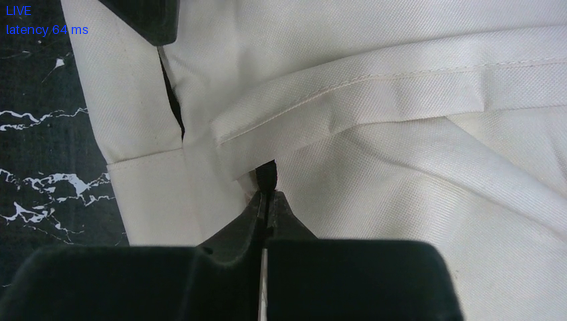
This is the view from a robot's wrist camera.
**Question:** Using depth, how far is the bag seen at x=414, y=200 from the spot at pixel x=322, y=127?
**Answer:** 6.3 centimetres

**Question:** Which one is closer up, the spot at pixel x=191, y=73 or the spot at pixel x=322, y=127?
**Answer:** The spot at pixel x=322, y=127

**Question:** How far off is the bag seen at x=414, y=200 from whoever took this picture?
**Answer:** 15.0 centimetres

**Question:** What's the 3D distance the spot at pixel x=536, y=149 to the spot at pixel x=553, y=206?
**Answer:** 3.3 centimetres

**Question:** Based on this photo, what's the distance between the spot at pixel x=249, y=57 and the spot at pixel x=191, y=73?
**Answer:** 3.3 centimetres

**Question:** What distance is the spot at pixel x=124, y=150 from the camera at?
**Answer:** 16.9 centimetres

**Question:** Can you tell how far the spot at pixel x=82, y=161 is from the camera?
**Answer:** 18.1 centimetres

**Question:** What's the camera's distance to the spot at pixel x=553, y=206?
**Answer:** 15.4 centimetres

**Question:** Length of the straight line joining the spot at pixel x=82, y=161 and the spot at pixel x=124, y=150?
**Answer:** 3.6 centimetres

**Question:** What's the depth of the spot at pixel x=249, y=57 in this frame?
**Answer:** 15.5 centimetres

